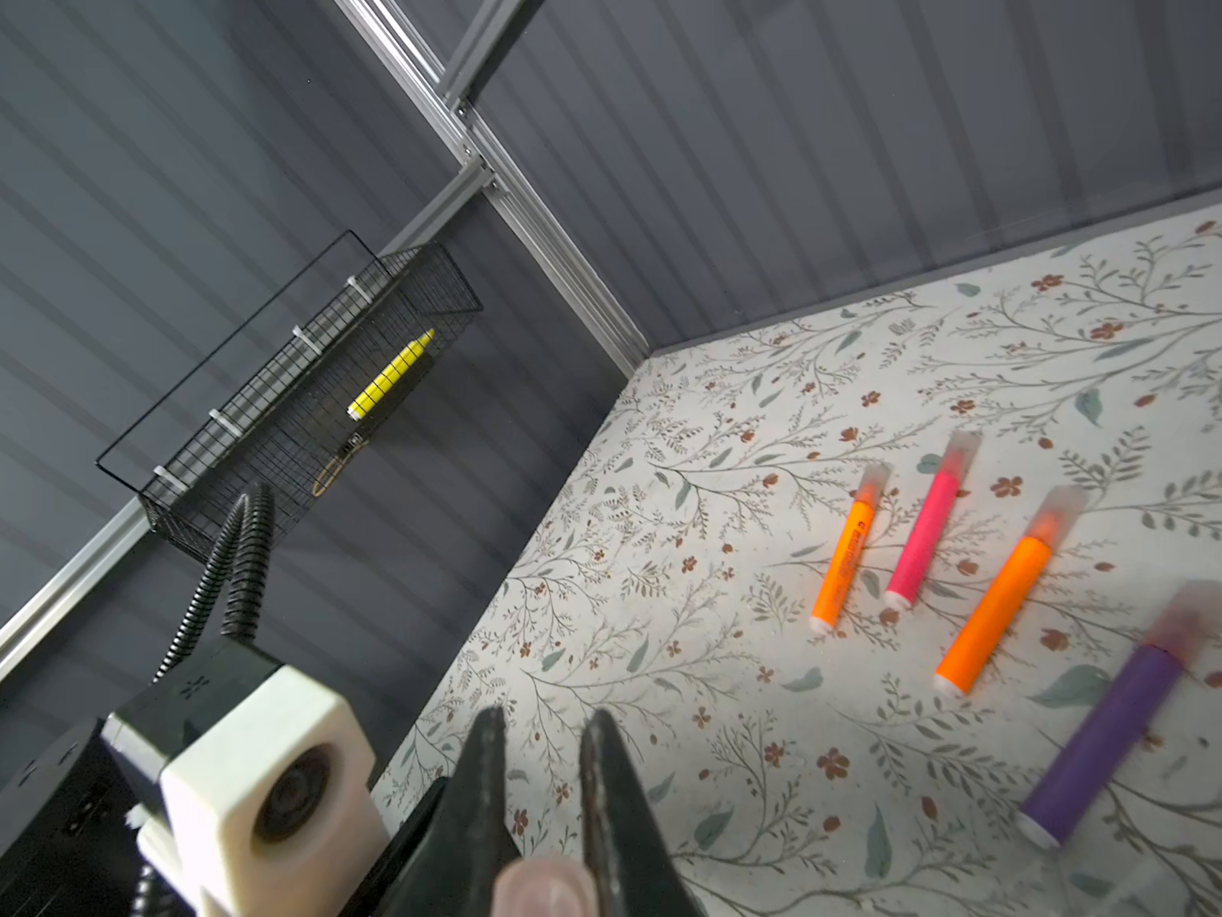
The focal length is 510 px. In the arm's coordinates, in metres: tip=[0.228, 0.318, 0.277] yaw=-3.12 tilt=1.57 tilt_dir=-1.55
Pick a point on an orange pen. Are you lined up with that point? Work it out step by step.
Orange pen: pixel (989, 622)
Spot straight below the gripper: below the image
Offset right in the image ≈ 0.112 m
Offset up in the image ≈ 0.147 m
Image right, in the arm's axes = (cos(yaw), sin(yaw)) = (cos(-3.12), sin(-3.12)) = (-1.000, -0.022)
Image up, in the arm's axes = (-sin(yaw), cos(yaw)) = (0.022, -1.000)
Move = offset right × image right + offset up × image up = 0.112 × (-1.000, -0.022) + 0.147 × (0.022, -1.000) = (-0.109, -0.149) m
New position = tip + move = (0.228, 0.318) + (-0.109, -0.149) = (0.119, 0.169) m
Length of the move = √((-0.109)² + (-0.149)²) = 0.185 m
Lined up (within 0.02 m)? 0.185 ≥ 0.02, so no
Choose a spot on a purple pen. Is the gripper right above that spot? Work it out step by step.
Purple pen: pixel (1075, 775)
Spot straight below the gripper: below the image
Offset right in the image ≈ 0.094 m
Offset up in the image ≈ 0.076 m
Image right, in the arm's axes = (cos(yaw), sin(yaw)) = (cos(-3.12), sin(-3.12)) = (-1.000, -0.022)
Image up, in the arm's axes = (-sin(yaw), cos(yaw)) = (0.022, -1.000)
Move = offset right × image right + offset up × image up = 0.094 × (-1.000, -0.022) + 0.076 × (0.022, -1.000) = (-0.092, -0.078) m
New position = tip + move = (0.228, 0.318) + (-0.092, -0.078) = (0.136, 0.240) m
Length of the move = √((-0.092)² + (-0.078)²) = 0.121 m
Lined up (within 0.02 m)? 0.121 ≥ 0.02, so no
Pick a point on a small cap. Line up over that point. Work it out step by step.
Small cap: pixel (877, 472)
Spot straight below the gripper: below the image
Offset right in the image ≈ 0.130 m
Offset up in the image ≈ 0.276 m
Image right, in the arm's axes = (cos(yaw), sin(yaw)) = (cos(-3.12), sin(-3.12)) = (-1.000, -0.022)
Image up, in the arm's axes = (-sin(yaw), cos(yaw)) = (0.022, -1.000)
Move = offset right × image right + offset up × image up = 0.130 × (-1.000, -0.022) + 0.276 × (0.022, -1.000) = (-0.124, -0.279) m
New position = tip + move = (0.228, 0.318) + (-0.124, -0.279) = (0.104, 0.039) m
Length of the move = √((-0.124)² + (-0.279)²) = 0.305 m
Already lined up (within 0.02 m)? 0.305 ≥ 0.02, so no
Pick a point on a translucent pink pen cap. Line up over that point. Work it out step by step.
Translucent pink pen cap: pixel (1065, 501)
Spot straight below the gripper: below the image
Offset right in the image ≈ 0.187 m
Offset up in the image ≈ 0.185 m
Image right, in the arm's axes = (cos(yaw), sin(yaw)) = (cos(-3.12), sin(-3.12)) = (-1.000, -0.022)
Image up, in the arm's axes = (-sin(yaw), cos(yaw)) = (0.022, -1.000)
Move = offset right × image right + offset up × image up = 0.187 × (-1.000, -0.022) + 0.185 × (0.022, -1.000) = (-0.183, -0.189) m
New position = tip + move = (0.228, 0.318) + (-0.183, -0.189) = (0.045, 0.129) m
Length of the move = √((-0.183)² + (-0.189)²) = 0.263 m
Already lined up (within 0.02 m)? 0.263 ≥ 0.02, so no
